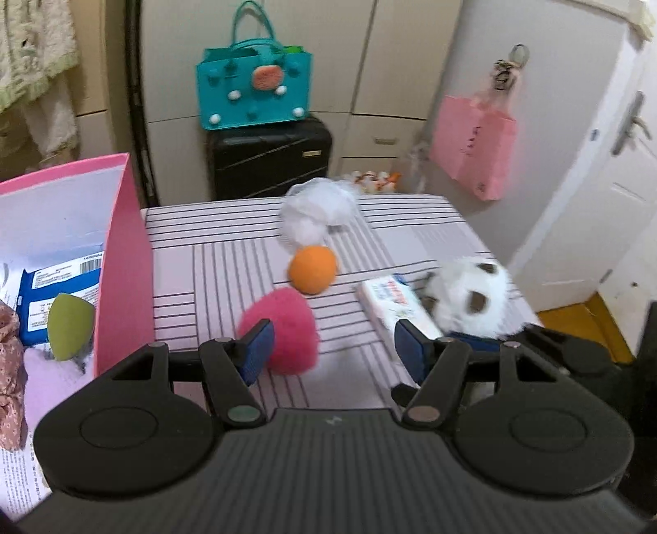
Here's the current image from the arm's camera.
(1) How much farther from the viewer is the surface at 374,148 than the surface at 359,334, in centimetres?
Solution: 91.5
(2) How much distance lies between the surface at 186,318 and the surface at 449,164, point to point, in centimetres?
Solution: 95.0
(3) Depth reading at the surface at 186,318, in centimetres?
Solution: 22.7
